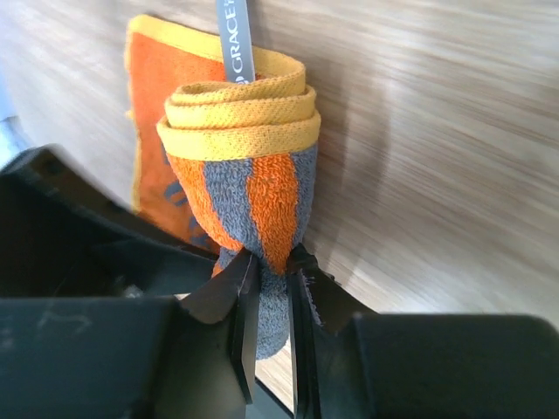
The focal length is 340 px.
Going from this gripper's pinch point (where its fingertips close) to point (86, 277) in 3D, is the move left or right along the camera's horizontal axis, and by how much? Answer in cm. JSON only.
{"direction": "left", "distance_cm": 9.9}

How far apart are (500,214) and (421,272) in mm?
37

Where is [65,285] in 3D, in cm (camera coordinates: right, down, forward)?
(-10.5, 3.7, 16.6)

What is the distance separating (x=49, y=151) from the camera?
0.160 m

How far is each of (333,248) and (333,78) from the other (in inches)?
2.82

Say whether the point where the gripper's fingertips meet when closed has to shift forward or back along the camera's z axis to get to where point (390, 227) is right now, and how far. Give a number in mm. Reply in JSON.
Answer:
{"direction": "back", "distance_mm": 21}

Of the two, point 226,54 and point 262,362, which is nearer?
point 226,54

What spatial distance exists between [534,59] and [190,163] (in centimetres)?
9.8

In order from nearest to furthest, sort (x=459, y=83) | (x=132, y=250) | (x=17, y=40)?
(x=459, y=83) < (x=132, y=250) < (x=17, y=40)

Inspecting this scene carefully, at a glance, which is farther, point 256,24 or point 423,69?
point 256,24

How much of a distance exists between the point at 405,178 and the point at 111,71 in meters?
0.210

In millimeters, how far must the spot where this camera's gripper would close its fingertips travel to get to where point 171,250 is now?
58

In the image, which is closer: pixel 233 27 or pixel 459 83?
pixel 459 83

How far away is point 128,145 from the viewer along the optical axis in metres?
0.256

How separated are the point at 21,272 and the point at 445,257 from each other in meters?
0.173

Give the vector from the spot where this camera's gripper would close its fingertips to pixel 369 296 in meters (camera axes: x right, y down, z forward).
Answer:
(0.042, 0.020, 0.001)

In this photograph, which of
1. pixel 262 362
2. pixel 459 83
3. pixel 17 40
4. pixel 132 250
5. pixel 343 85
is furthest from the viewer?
pixel 17 40

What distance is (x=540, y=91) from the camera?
8.3 centimetres

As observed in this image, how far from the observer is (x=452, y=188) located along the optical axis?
0.349 ft

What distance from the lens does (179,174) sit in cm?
12.1

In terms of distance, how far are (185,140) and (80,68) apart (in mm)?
213

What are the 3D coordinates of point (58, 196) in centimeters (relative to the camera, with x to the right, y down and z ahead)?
(-10.3, -0.6, 15.7)

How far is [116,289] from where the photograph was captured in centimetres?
19.3

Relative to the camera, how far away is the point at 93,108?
0.276 meters

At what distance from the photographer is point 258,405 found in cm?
28.7

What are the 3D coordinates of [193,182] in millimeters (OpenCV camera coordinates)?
(-30, -9, 118)

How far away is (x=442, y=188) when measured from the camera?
0.356 ft
